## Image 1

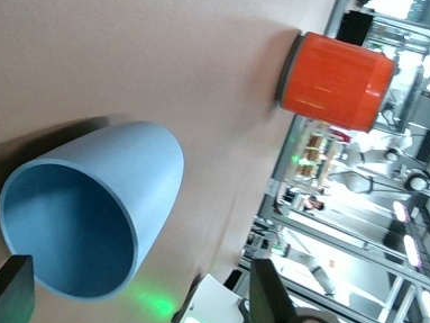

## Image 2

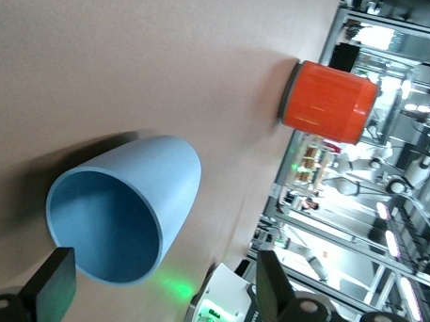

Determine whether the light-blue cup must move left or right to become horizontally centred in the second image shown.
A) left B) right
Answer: B
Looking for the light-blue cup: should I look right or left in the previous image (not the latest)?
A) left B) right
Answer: A
